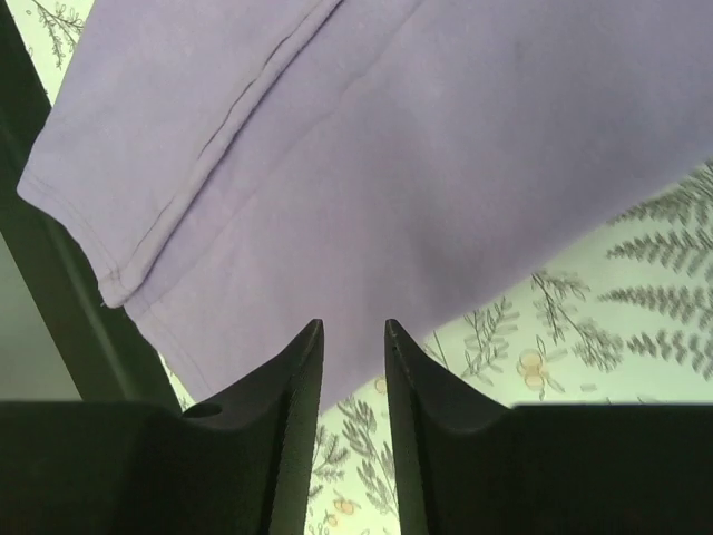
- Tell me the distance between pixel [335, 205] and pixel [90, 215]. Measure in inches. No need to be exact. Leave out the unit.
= 7
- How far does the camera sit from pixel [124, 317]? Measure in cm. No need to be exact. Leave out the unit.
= 31
